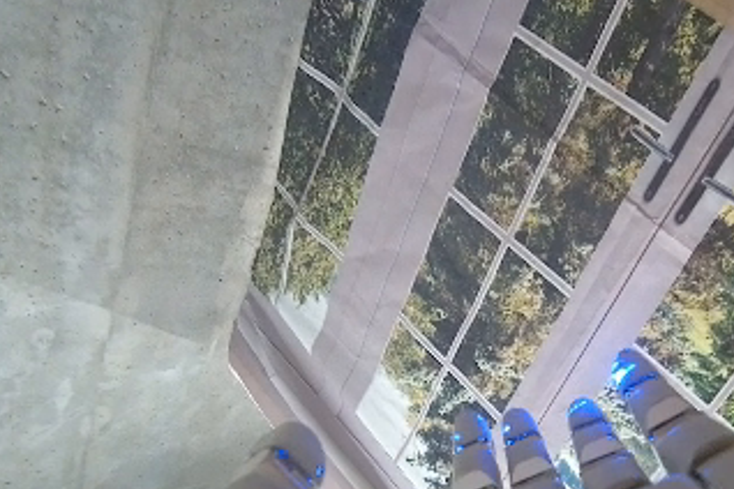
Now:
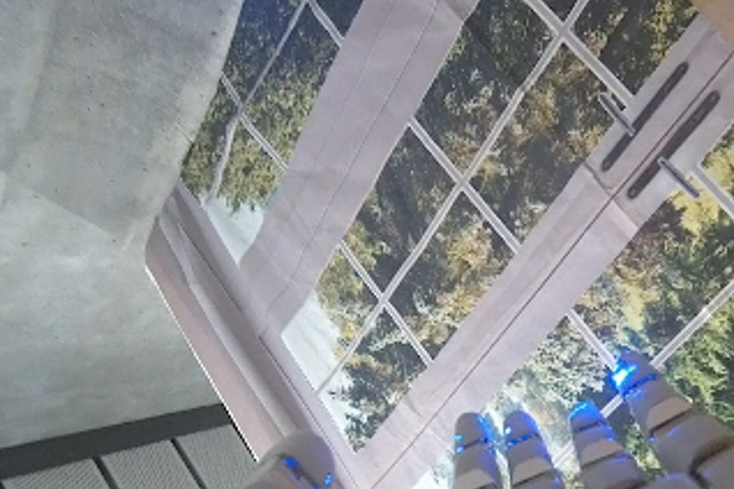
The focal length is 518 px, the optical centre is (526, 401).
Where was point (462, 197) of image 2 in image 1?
[509, 252]
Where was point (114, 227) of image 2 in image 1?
[200, 336]
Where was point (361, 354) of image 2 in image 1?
[432, 418]
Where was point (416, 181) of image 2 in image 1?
[463, 245]
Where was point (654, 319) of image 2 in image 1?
[723, 340]
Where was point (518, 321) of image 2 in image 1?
[581, 364]
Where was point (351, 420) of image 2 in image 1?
[431, 484]
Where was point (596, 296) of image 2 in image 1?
[658, 326]
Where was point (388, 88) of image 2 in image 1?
[427, 165]
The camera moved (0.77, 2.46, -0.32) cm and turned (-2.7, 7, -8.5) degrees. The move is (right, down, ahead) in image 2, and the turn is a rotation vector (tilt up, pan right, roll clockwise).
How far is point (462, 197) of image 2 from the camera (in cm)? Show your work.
Same point in image 1: (509, 252)
Lens distortion: small, but non-square pixels can throw off triangulation
Estimated depth ≈ 66.4 cm
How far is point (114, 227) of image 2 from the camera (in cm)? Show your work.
Same point in image 1: (200, 336)
Lens distortion: small, but non-square pixels can throw off triangulation
Estimated depth ≈ 96.9 cm
